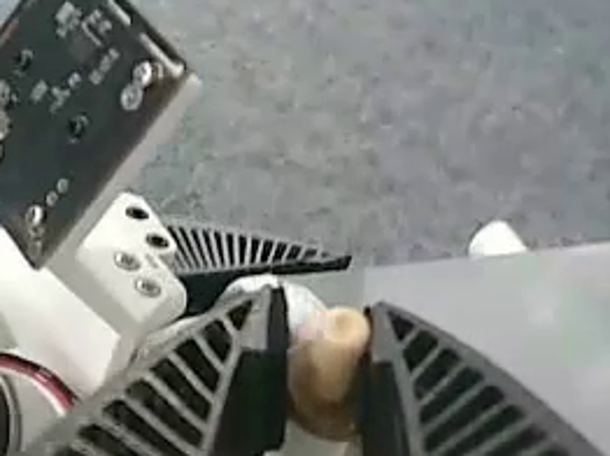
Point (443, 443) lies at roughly 0.104 m from the camera.
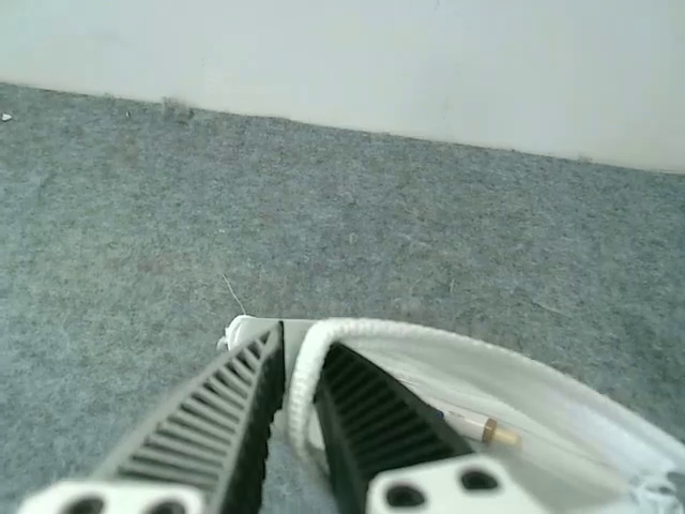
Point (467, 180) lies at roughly 0.398 m from the camera.
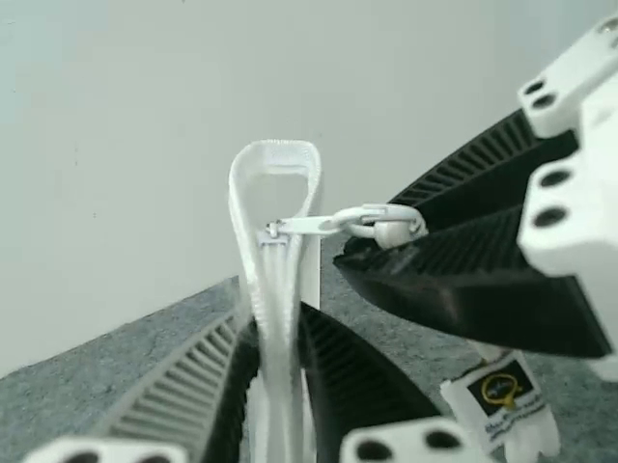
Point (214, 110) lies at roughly 0.442 m from the camera.
